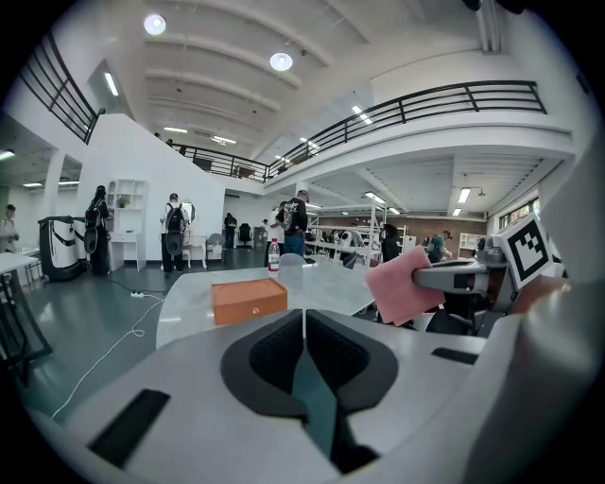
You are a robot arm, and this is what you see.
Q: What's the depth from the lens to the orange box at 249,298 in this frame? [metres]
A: Roughly 0.42 m
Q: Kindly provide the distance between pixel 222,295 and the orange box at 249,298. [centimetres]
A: Roughly 9 cm
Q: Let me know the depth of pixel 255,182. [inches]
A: Roughly 208 in
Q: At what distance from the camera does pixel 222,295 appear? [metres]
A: Roughly 0.40 m
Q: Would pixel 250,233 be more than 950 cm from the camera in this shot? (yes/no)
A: No
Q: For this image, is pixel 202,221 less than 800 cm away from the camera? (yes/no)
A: Yes
